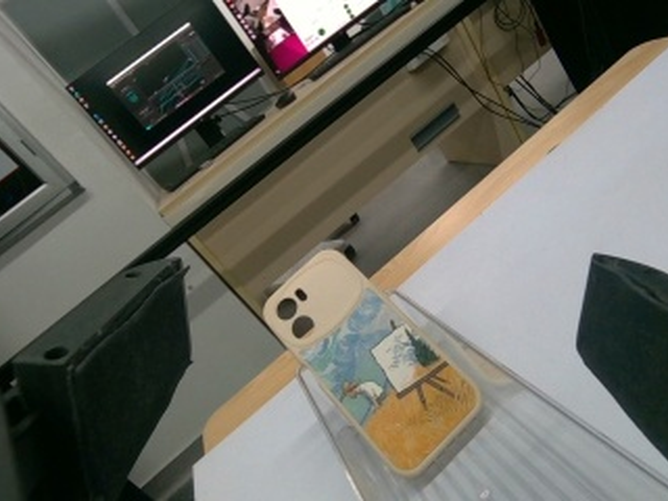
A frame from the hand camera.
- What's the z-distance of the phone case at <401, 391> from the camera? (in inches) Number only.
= 12.2
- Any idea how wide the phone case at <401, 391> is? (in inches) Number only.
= 3.1
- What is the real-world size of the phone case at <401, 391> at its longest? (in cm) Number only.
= 16.7
